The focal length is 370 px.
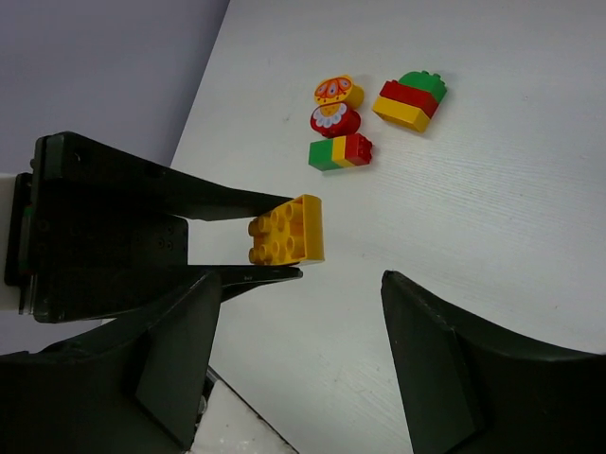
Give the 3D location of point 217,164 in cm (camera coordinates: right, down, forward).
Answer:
(-15.0, -11.2, 68.1)

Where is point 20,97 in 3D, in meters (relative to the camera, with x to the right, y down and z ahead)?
(-0.461, -0.211, 0.608)

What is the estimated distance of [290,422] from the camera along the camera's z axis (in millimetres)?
478

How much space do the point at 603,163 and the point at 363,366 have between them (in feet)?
1.029

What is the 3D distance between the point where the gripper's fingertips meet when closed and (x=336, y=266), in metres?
0.337

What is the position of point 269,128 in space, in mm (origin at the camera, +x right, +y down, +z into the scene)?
(-49, -160, 614)

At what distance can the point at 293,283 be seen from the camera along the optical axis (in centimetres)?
51.9

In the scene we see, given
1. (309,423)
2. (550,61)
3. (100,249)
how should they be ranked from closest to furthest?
(100,249), (550,61), (309,423)

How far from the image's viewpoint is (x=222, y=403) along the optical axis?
1.829 feet

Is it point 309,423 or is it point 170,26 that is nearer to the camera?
point 309,423

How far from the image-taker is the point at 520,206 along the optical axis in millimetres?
364

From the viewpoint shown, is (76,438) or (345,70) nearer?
(76,438)

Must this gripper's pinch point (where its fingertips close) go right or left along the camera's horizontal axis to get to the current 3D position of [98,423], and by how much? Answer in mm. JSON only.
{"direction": "left", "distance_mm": 35}

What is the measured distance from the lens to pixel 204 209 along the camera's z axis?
0.208 meters

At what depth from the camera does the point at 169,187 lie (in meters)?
0.190

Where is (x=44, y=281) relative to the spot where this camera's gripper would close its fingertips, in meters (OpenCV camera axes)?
(-0.105, 0.002, 0.003)

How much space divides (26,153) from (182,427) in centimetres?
71.4

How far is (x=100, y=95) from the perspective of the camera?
0.691 meters

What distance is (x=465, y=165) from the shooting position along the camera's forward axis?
0.406m

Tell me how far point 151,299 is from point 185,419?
0.082 metres

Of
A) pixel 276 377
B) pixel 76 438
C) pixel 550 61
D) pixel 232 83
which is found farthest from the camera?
pixel 232 83

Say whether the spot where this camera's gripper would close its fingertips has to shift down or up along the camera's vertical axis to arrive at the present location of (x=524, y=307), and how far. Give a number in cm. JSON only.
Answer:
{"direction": "down", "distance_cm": 5.6}

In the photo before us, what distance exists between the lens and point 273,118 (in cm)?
61.1

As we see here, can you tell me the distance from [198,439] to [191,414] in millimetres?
552

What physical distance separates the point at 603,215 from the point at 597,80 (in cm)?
12.9

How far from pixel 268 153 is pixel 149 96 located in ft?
1.090

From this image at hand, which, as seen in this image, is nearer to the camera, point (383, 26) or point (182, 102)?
point (383, 26)
